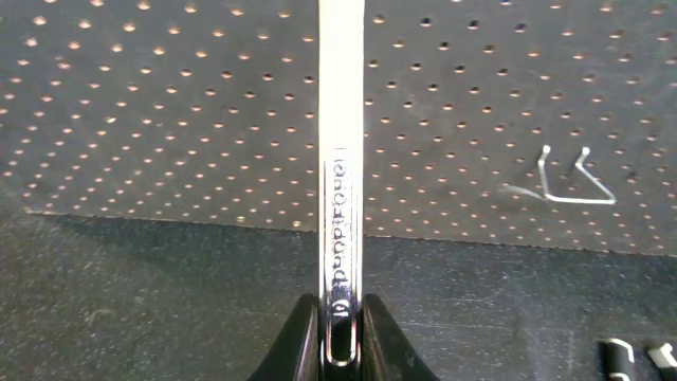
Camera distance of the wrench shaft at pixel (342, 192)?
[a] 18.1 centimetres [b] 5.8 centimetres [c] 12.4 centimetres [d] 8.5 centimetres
d

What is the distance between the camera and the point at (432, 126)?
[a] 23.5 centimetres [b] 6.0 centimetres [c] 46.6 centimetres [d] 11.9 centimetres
a

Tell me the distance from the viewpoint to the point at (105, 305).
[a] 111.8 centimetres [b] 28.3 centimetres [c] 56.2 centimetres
b

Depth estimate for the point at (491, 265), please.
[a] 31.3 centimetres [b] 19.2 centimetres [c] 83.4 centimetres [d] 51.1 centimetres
a

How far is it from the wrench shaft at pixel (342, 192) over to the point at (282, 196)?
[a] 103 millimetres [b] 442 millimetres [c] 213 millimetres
c

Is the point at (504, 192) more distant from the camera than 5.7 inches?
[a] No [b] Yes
b

